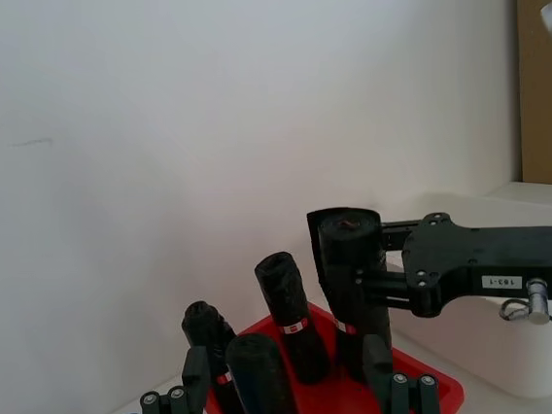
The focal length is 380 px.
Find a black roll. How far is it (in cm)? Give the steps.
Position in the image: (278, 274)
Endpoints: (277, 325), (309, 312)
Size in the image = sqrt((309 - 277)**2 + (325 - 312)**2) = 35 px
Actual size ~ 3.9 cm
Distance = focal length * actual size / size in the image = 380 * 3.9 / 35 = 42.3 cm
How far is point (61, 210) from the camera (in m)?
0.438
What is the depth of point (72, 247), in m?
0.451
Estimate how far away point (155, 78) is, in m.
0.460
